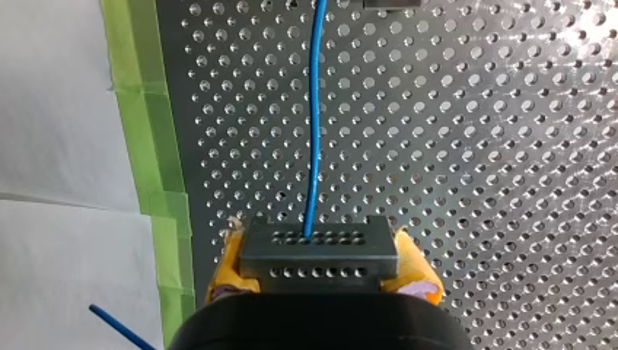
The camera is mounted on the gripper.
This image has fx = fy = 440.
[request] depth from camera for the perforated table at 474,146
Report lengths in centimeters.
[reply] It's 35.5 cm away.
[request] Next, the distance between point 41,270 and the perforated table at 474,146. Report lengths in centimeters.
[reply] About 47.3 cm apart.
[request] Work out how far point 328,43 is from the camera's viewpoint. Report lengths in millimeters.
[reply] Roughly 347 mm.
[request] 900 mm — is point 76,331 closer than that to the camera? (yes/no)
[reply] yes
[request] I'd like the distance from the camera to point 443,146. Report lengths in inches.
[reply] About 14.1 in.
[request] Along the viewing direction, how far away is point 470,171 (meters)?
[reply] 0.362 m, roughly.
